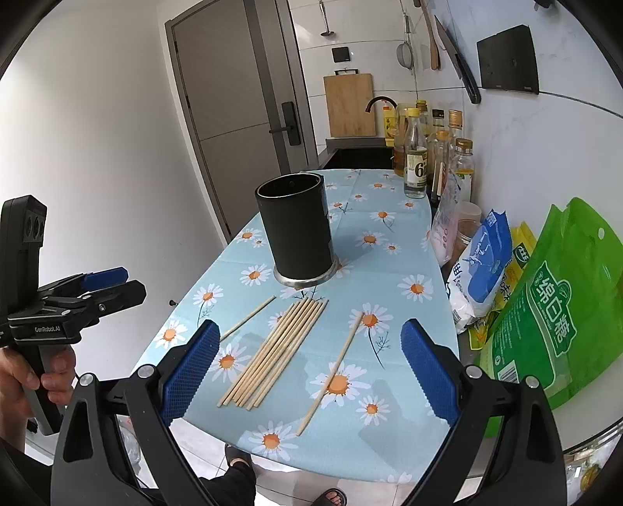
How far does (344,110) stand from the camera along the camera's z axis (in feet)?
3.625

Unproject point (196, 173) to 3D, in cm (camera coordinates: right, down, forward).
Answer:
(-88.2, -66.4, 164.7)

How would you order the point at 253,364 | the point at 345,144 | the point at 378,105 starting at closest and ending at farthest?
the point at 253,364 → the point at 378,105 → the point at 345,144

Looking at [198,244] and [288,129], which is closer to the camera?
[288,129]

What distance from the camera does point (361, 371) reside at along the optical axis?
26.6cm

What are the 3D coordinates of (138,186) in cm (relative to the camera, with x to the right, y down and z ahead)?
(-108.3, -45.5, 118.2)

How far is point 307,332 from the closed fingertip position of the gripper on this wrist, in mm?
208

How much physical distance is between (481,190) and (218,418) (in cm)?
55.9

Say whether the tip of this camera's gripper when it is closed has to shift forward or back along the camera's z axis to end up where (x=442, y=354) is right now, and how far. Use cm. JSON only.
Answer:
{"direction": "back", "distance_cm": 5.1}

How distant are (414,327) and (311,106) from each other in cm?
138.0

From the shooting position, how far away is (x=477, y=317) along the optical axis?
0.240 meters

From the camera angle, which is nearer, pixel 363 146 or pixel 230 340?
pixel 230 340

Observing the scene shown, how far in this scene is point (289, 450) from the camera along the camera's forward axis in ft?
0.645

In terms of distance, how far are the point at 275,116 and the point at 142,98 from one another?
3.115ft

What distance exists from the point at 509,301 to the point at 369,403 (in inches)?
7.78

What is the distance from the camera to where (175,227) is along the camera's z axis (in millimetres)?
1540

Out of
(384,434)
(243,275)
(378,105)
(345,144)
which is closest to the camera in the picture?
(384,434)

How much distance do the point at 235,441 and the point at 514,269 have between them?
389 mm

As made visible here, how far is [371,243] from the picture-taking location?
0.469m

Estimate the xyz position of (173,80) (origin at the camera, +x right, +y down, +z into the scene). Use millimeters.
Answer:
(-979, -1289, 1161)

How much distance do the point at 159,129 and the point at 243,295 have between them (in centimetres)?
155.6

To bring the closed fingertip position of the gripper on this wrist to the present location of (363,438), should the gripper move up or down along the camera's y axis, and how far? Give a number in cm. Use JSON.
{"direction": "down", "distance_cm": 15.5}

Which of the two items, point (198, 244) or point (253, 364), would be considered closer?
point (253, 364)

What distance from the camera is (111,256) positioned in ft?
3.439

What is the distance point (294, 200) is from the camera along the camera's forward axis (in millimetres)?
317

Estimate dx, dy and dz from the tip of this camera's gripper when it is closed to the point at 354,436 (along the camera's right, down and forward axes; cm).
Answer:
(4.7, 15.4, 7.1)

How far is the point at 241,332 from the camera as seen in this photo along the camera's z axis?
0.343 meters
